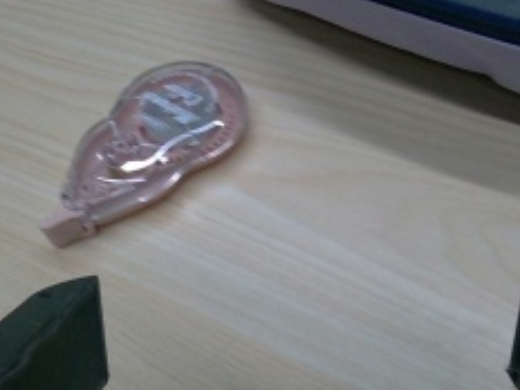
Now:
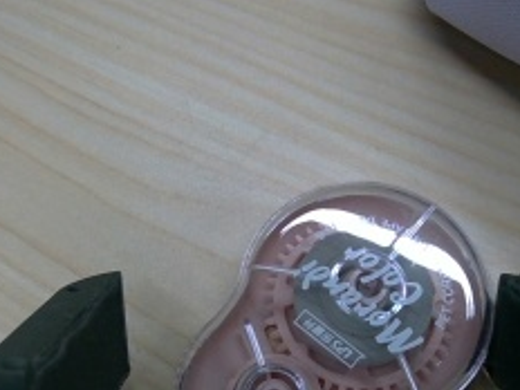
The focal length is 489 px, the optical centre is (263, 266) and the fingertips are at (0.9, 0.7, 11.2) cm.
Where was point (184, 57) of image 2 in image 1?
[97, 27]
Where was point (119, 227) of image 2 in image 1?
[53, 107]
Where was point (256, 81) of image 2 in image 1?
[138, 35]
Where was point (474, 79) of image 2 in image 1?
[269, 24]
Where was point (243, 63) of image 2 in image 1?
[131, 28]
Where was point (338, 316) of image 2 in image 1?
[157, 111]
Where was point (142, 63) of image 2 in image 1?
[71, 33]
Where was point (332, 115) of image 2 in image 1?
[182, 47]
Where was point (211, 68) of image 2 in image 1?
[112, 31]
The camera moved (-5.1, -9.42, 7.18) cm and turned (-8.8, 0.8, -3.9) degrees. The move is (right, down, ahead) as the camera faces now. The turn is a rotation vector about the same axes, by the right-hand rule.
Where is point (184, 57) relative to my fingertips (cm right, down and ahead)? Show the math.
In image 1: (97, 27)
Lens distortion: small
With the camera's turn undone = (97, 27) rotated by (8.8, -0.8, 3.9) degrees = (94, -89)
Parallax in y = -89 - 57 = -146 px
Pixels from centre = -89 - 266 = -355 px
Depth = (focal length * move down - pixels from centre * move ahead) / parallax = (489 * (-9.42) - (-355) * 7.18) / (-146) = (-4606.38 - (-2548.9)) / (-146) = -2057.48 / (-146) = 14.1 cm
Right of the camera = (x - centre x) * depth / focal length = (184 - 263) * 14.1 / 489 = -2.3 cm
Down from the camera = (y - centre y) * depth / focal length = (57 - 266) * 14.1 / 489 = -6.0 cm
Offset = (right, down, depth) - fingertips = (-2.3, -6.0, 14.1) - (0.9, 0.7, 11.2) = (-3.2, -6.7, 2.9) cm
Between the fingers? no
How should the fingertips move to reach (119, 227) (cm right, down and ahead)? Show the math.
In image 1: (53, 107)
Lens distortion: small
With the camera's turn undone = (53, 107) rotated by (8.8, -0.8, 3.9) degrees = (45, 2)
Parallax in y = 2 - 227 = -225 px
Pixels from centre = 2 - 266 = -264 px
Depth = (focal length * move down - pixels from centre * move ahead) / parallax = (489 * (-9.42) - (-264) * 7.18) / (-225) = (-4606.38 - (-1895.52)) / (-225) = -2710.86 / (-225) = 12.0 cm
Right of the camera = (x - centre x) * depth / focal length = (119 - 263) * 12.0 / 489 = -3.5 cm
Down from the camera = (y - centre y) * depth / focal length = (227 - 266) * 12.0 / 489 = -1.0 cm
Offset = (right, down, depth) - fingertips = (-3.5, -1.0, 12.0) - (0.9, 0.7, 11.2) = (-4.4, -1.7, 0.8) cm
Between the fingers? maybe
